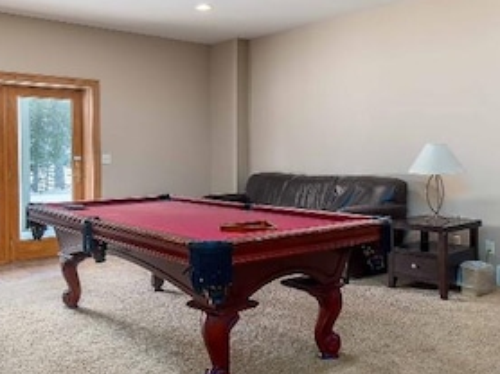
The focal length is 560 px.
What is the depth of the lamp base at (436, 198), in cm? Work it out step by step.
Edges: (435, 174), (435, 217)
Real span ≈ 39.2 cm
Apparent span = 217 − 174 = 43 px
Distance = focal length × real span ÷ apparent span = 560 × 39.2 ÷ 43 = 510.5 cm
